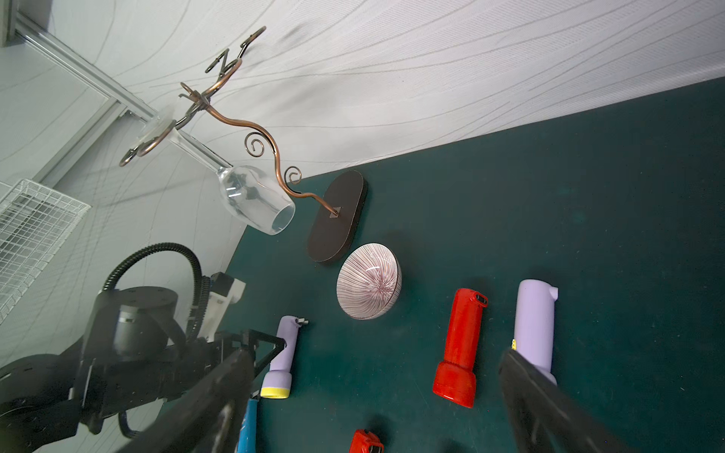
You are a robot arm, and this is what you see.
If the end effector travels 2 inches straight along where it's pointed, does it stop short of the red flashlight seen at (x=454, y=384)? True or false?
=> True.
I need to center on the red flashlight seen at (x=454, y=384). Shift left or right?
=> right
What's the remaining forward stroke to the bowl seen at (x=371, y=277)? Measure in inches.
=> 11.4
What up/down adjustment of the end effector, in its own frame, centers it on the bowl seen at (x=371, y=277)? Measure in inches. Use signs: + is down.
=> 7.4
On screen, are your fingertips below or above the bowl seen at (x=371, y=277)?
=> Below.
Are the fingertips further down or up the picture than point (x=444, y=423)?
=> Up.
